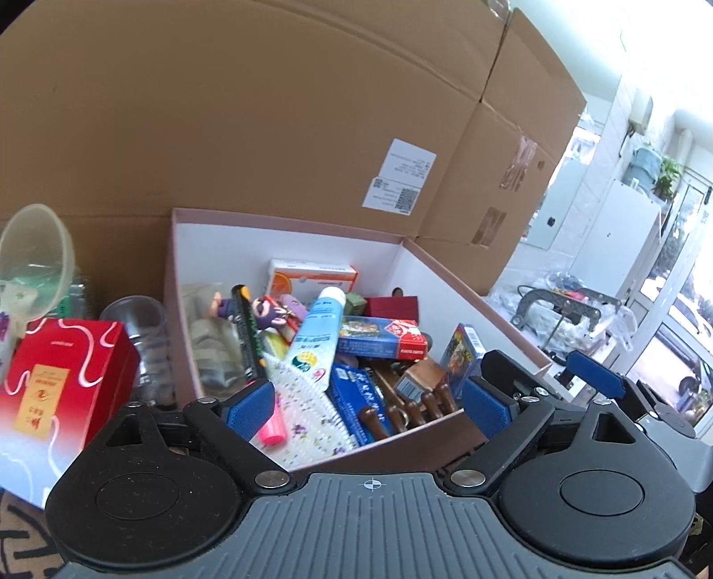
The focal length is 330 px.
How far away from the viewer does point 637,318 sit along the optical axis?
167.1 centimetres

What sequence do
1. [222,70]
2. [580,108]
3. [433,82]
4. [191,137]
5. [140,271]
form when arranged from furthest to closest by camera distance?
[580,108] > [433,82] > [140,271] > [191,137] > [222,70]

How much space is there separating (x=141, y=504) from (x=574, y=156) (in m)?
0.966

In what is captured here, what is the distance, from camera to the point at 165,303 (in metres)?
0.278

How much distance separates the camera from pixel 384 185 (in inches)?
15.18

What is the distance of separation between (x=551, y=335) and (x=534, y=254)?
1.080 feet

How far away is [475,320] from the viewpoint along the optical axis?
14.33 inches

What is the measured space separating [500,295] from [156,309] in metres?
0.643

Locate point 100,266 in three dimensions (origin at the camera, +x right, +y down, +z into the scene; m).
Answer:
(-0.266, -0.036, 0.249)

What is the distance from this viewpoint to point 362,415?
0.245 metres

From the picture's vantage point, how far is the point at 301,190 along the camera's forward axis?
13.12 inches

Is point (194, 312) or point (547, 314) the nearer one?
point (194, 312)

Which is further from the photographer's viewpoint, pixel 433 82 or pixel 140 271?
pixel 433 82

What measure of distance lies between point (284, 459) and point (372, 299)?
222 millimetres

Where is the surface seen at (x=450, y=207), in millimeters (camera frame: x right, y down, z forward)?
(120, -141, 475)

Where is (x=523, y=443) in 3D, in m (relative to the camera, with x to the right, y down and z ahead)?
(0.037, 0.034, 0.070)

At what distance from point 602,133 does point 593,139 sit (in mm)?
58

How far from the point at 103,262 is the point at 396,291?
0.371 meters

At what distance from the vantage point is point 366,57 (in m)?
0.266

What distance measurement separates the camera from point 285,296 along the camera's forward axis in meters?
0.329

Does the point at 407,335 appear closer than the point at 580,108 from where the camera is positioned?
Yes

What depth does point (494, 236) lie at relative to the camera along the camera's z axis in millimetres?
595

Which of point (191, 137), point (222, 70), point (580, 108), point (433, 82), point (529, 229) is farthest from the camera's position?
point (529, 229)
